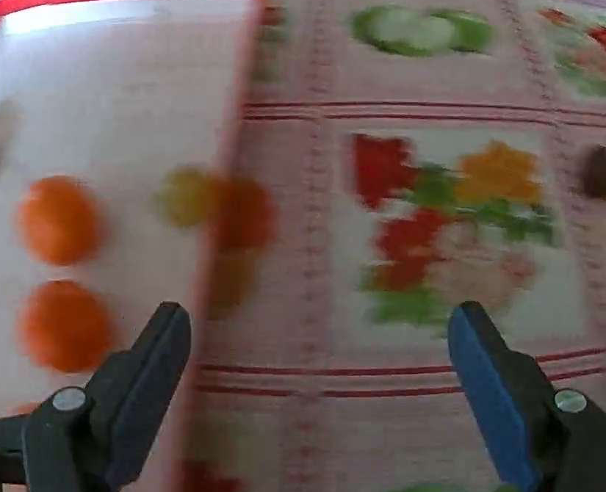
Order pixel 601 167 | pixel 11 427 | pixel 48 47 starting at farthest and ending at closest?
pixel 48 47 > pixel 601 167 > pixel 11 427

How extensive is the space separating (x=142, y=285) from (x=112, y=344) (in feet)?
0.086

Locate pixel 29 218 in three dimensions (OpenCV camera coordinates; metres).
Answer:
(-0.105, -0.008, 0.150)

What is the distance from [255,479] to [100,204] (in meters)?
0.128

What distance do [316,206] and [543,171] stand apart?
105 millimetres

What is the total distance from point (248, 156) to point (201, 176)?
1.28 inches

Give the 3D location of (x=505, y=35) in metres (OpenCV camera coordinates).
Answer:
(0.118, -0.120, 0.222)

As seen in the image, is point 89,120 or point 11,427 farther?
point 89,120

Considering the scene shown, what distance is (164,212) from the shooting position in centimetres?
18.1

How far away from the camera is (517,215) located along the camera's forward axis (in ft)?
0.575

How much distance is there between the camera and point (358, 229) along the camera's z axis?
0.579 ft

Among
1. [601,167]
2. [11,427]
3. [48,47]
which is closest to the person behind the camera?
[11,427]

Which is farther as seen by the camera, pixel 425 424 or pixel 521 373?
pixel 425 424

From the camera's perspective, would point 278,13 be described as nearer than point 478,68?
No

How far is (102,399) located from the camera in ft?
0.254

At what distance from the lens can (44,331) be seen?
0.132 metres

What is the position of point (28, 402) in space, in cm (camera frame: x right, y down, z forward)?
(-10.7, 6.4, 14.6)

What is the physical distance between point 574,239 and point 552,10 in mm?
172

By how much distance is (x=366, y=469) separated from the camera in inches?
5.45

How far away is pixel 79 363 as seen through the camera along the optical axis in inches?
5.50

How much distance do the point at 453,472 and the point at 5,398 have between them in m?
0.170

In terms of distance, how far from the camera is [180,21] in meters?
0.235

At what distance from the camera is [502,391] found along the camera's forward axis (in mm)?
80
